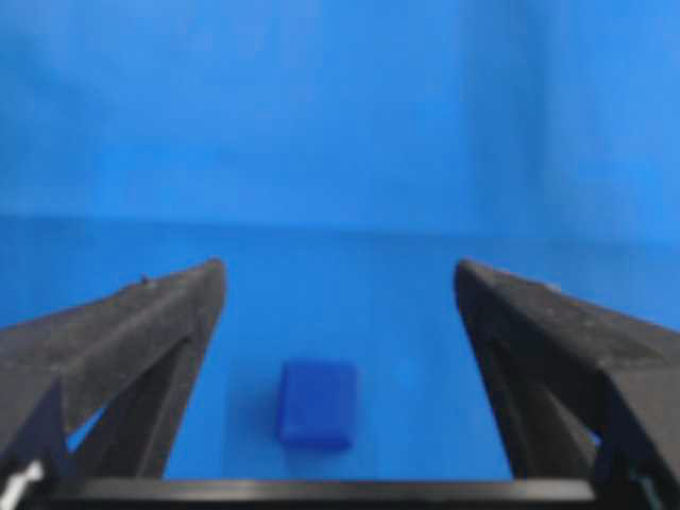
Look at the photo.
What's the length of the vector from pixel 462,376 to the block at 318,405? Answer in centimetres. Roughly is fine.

10cm.

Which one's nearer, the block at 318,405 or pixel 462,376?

The block at 318,405.

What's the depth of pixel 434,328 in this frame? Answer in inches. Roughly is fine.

15in.

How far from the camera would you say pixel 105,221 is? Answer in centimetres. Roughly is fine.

40cm.

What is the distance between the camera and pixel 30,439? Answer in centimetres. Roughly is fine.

9cm.

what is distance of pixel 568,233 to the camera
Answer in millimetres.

406mm.

